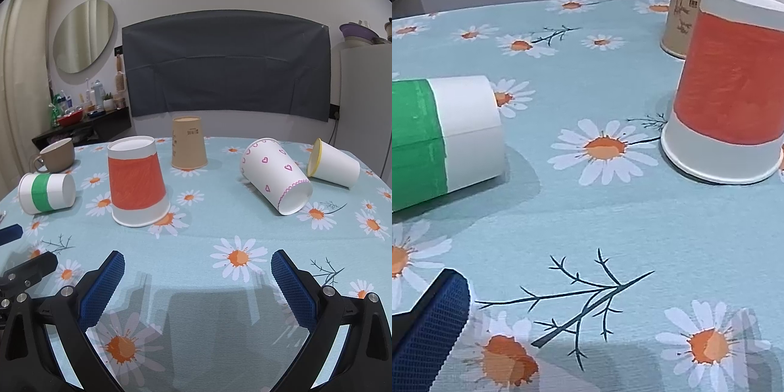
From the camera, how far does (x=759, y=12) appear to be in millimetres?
152

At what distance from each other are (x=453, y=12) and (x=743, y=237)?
440mm

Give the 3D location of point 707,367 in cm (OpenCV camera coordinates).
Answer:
(4.2, 6.4, 13.5)

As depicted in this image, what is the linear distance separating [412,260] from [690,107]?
15.4 cm

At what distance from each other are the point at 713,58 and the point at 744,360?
132mm

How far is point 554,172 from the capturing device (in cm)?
21.8

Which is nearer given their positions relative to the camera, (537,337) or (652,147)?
(537,337)

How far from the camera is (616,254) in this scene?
0.578ft

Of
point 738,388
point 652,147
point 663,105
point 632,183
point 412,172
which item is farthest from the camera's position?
point 663,105

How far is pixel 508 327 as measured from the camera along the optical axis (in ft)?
0.50

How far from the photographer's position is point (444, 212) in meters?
0.20

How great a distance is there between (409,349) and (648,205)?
139mm

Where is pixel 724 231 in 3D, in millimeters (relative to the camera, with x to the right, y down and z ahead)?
(63, 17, 182)

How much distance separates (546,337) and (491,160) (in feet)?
0.29

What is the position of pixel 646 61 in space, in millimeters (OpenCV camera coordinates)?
(48, -111, 320)

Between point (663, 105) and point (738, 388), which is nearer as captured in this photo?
point (738, 388)

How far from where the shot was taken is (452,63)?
0.33m

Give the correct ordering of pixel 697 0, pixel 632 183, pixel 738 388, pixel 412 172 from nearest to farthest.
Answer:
pixel 738 388
pixel 412 172
pixel 632 183
pixel 697 0

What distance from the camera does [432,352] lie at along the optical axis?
0.09 meters

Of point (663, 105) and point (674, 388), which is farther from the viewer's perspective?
point (663, 105)

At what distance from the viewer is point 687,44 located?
1.037 ft

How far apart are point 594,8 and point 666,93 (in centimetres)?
21.4

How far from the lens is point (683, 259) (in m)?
0.17
